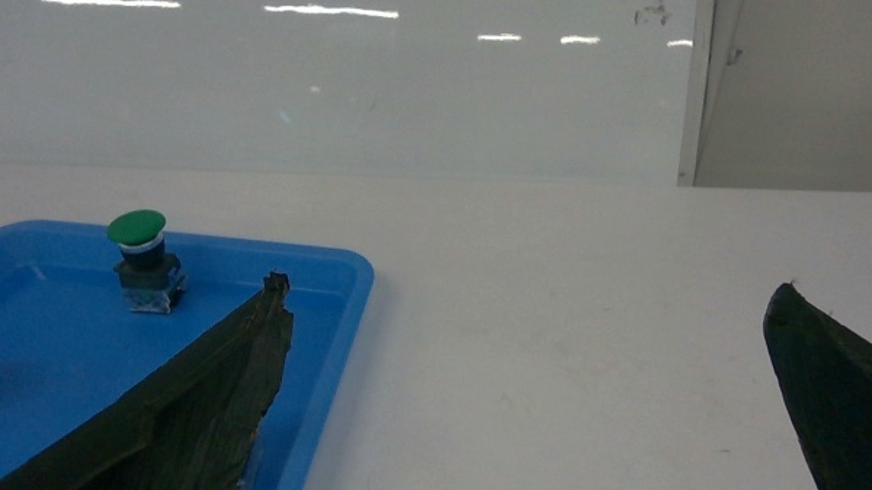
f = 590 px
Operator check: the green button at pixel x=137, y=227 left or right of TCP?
left
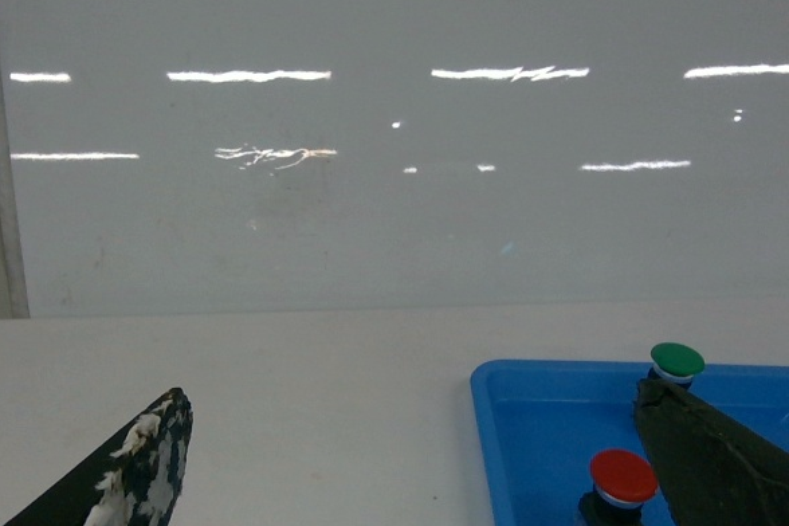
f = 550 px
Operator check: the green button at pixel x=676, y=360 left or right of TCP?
right
